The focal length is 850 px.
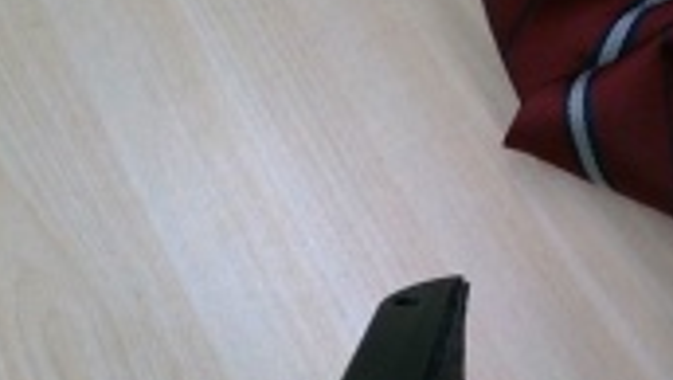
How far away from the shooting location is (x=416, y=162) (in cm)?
19.8

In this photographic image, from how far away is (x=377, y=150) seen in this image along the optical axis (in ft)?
0.667

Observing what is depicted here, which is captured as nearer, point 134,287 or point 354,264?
point 354,264

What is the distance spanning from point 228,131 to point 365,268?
0.167 ft

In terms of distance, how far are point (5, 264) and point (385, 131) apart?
0.349 feet

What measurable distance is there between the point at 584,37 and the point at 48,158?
0.145 meters

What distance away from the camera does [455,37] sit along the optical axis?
0.202 meters

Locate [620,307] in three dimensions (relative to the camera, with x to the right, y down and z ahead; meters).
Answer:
(0.059, 0.024, 0.171)

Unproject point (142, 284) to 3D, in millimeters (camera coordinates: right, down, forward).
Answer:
(-46, 24, 221)

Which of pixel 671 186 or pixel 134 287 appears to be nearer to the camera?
pixel 671 186

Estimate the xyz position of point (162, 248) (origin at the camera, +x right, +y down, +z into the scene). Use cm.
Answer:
(-4.1, 1.5, 22.1)

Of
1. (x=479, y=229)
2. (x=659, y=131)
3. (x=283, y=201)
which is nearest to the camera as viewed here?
(x=659, y=131)

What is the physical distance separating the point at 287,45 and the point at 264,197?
3.8cm

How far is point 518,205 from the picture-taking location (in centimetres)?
18.6

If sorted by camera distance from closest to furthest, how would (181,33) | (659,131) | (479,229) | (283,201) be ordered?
(659,131)
(479,229)
(283,201)
(181,33)

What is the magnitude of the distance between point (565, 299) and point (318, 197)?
2.51 inches

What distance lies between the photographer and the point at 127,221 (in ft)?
0.746

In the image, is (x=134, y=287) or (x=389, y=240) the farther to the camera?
(x=134, y=287)

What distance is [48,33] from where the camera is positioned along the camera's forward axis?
0.252 metres

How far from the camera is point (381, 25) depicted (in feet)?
0.690

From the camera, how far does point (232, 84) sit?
224 mm

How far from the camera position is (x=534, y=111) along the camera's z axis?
0.168 metres
